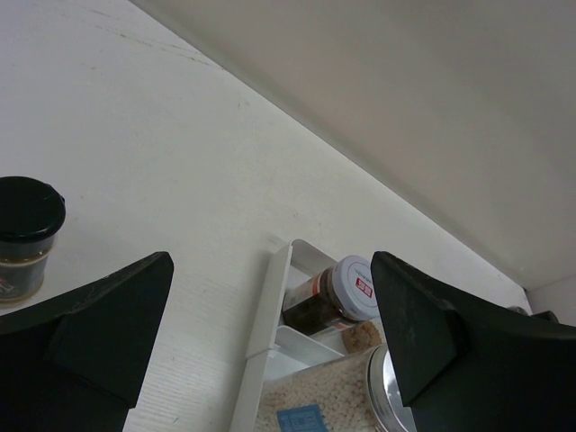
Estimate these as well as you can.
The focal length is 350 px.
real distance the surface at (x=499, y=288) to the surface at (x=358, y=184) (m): 0.419
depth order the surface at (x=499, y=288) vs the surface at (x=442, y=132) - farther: surface at (x=499, y=288)
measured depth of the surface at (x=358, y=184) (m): 0.619
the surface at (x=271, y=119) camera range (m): 0.563
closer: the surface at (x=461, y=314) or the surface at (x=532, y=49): surface at (x=461, y=314)
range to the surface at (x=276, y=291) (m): 0.345
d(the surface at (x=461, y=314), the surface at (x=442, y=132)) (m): 0.622
